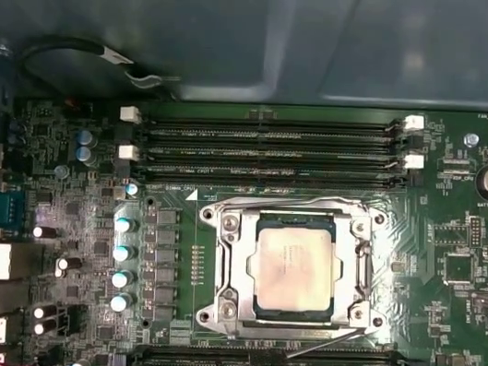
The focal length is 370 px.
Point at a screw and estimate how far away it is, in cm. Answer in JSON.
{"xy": [471, 140], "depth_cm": 20.3}
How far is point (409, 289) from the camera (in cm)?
20.0
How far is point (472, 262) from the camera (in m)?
0.20
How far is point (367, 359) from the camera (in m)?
0.20
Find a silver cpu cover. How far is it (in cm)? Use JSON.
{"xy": [291, 272], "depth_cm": 19.2}
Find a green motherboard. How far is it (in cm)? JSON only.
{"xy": [457, 272], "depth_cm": 20.1}
